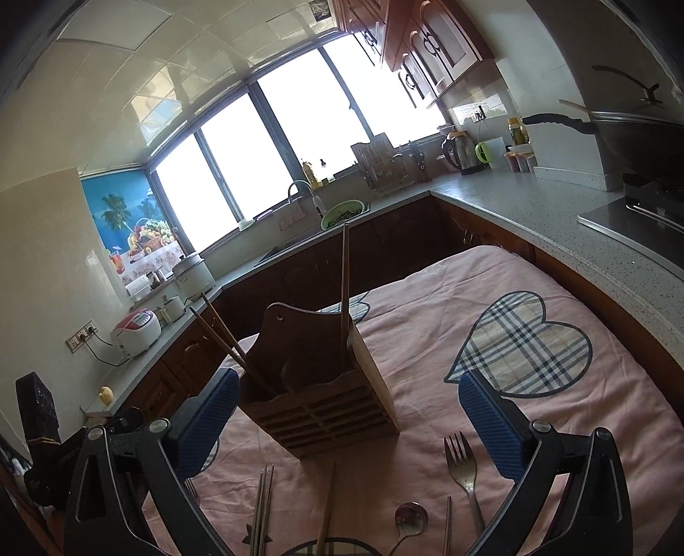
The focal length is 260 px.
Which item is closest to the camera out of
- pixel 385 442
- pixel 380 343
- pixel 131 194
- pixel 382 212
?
pixel 385 442

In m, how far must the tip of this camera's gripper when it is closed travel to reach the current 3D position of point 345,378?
0.10

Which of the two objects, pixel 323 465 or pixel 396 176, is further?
pixel 396 176

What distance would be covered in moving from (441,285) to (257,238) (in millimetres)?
1737

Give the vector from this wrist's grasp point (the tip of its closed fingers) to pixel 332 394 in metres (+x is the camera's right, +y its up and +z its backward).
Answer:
(-0.015, -0.058, -0.104)

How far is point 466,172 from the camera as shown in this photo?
3.827 ft

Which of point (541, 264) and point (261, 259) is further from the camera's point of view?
point (261, 259)

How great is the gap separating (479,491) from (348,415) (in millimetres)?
152

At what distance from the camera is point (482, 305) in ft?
1.23

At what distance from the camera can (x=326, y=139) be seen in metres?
1.71

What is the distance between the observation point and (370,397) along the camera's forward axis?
237 millimetres

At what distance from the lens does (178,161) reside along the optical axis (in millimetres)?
1773

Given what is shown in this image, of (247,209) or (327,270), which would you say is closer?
(327,270)

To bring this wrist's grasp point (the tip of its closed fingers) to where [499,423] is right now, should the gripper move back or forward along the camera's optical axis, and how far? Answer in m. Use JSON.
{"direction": "back", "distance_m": 0.060}

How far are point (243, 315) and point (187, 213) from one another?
1.21 meters

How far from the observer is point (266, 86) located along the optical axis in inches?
60.01

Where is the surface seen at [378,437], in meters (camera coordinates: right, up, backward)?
(0.035, -0.163, -0.264)

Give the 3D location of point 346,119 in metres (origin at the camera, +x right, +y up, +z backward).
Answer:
(-0.010, 1.277, -1.642)

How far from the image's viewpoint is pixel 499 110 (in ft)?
2.93

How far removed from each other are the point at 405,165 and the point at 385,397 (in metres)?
1.56

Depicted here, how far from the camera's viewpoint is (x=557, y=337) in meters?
0.24

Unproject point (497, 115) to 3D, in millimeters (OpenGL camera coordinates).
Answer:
(760, 896, -941)

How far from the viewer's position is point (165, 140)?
5.370 feet

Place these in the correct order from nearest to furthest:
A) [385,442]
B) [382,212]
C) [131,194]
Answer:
[385,442], [382,212], [131,194]

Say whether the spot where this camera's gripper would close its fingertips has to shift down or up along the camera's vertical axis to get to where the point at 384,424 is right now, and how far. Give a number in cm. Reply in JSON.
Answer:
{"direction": "down", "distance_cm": 10.4}

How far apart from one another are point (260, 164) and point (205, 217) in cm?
68.0

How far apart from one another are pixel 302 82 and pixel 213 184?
110.5 centimetres
